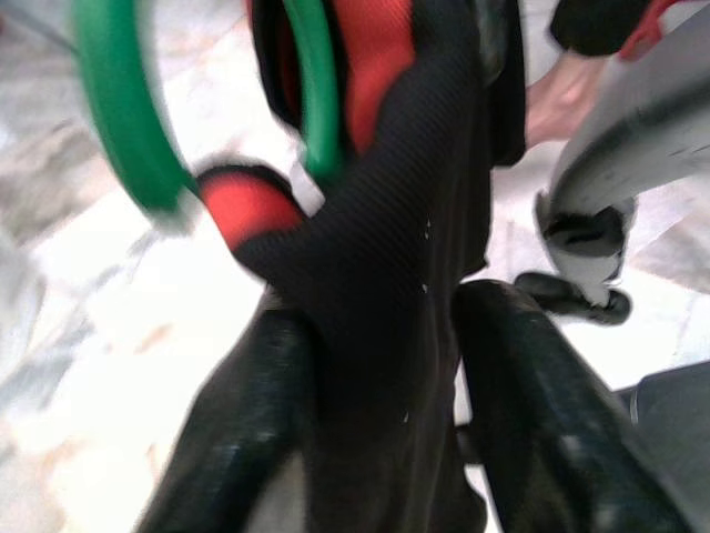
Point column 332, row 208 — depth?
6.0 centimeters
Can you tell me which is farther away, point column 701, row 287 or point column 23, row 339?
point column 23, row 339
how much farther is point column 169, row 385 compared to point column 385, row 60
78.6 centimeters
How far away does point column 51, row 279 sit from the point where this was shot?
97.0 centimeters
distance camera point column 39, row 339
92.9 centimeters
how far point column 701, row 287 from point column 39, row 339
127.2 centimeters
